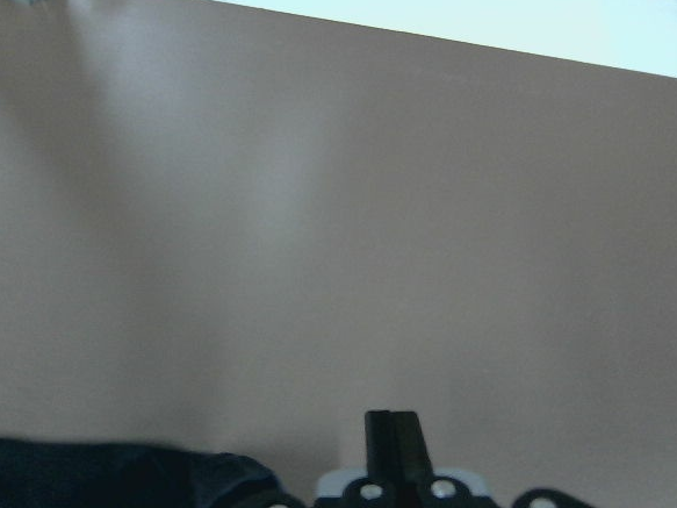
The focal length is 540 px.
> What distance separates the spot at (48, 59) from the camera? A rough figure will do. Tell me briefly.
0.32 meters, roughly.
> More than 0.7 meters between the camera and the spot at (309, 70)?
no
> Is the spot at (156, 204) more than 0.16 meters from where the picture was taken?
yes
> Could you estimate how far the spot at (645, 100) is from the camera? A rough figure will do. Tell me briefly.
I'd estimate 0.35 meters.
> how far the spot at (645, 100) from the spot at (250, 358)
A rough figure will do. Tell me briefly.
Roughly 0.31 meters.
